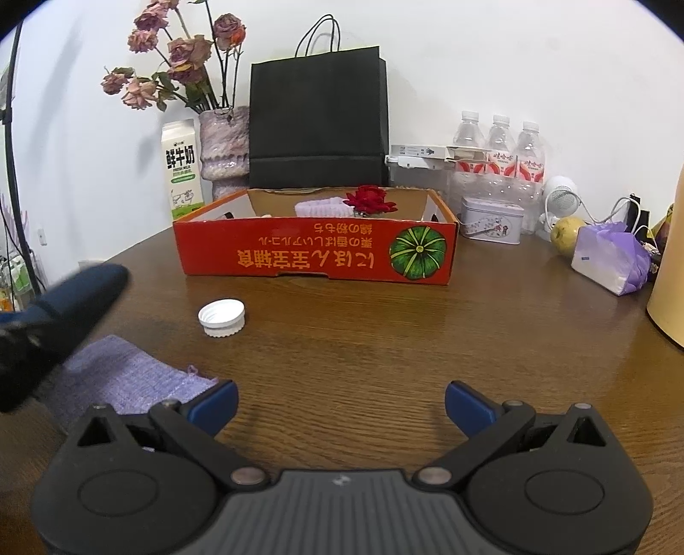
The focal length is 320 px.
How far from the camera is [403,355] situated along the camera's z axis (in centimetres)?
22.9

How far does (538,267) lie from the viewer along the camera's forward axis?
0.384 meters

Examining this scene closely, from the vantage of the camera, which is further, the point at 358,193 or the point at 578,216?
the point at 578,216

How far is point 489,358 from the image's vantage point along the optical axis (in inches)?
8.72

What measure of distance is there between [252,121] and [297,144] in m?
0.105

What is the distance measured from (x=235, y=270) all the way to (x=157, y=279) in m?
0.118

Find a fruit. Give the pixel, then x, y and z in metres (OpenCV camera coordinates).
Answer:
(564, 228), at (0.348, -0.126, 0.398)

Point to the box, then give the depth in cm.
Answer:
(316, 252), 32.8 cm

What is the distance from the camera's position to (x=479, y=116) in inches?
18.35

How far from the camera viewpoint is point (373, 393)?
0.644 feet

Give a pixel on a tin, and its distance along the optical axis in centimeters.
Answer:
(491, 220), 45.9 centimeters

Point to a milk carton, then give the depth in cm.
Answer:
(181, 170), 52.8 cm

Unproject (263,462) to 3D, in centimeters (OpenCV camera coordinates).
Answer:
(-4.2, 8.1, 15.0)

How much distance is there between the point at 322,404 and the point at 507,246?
418 mm

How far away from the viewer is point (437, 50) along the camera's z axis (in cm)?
44.1

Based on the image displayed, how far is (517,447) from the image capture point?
0.240ft

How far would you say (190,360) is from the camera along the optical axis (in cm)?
22.4

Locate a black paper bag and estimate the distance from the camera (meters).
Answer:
(316, 120), 0.474 meters

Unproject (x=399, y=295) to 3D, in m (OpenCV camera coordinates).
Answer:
(0.055, -0.013, 0.311)

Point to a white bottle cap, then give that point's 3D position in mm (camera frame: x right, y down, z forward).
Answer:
(222, 317), at (-100, 8, 249)

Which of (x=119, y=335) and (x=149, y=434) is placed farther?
(x=119, y=335)

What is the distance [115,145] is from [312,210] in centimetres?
78.4

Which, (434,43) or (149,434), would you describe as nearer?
(149,434)
